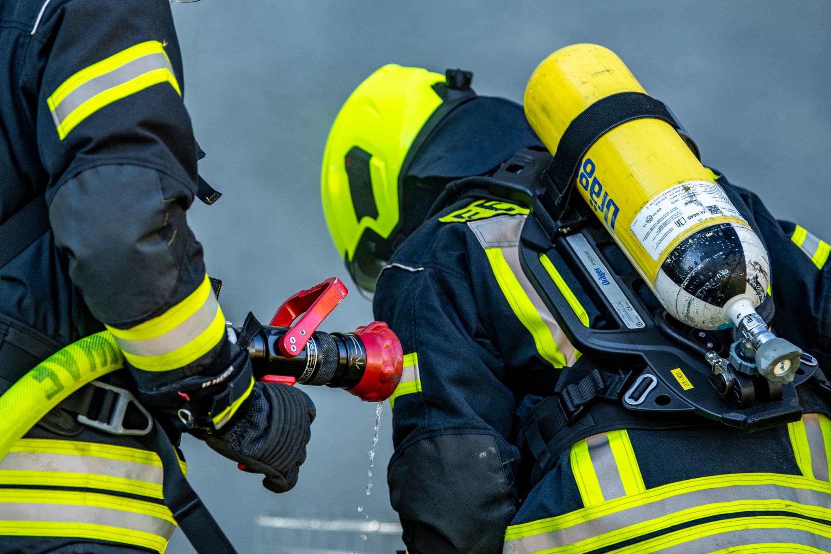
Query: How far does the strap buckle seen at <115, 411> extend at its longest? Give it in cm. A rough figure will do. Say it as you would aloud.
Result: Eight centimetres
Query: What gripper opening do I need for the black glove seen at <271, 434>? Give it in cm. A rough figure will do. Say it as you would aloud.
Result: Eleven centimetres
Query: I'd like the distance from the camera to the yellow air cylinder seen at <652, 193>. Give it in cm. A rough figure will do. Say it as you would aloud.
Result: One hundred fifty-three centimetres
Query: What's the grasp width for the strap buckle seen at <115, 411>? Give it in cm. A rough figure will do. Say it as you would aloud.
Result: Five centimetres
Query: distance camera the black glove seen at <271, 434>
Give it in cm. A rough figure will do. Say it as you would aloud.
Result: One hundred forty-four centimetres
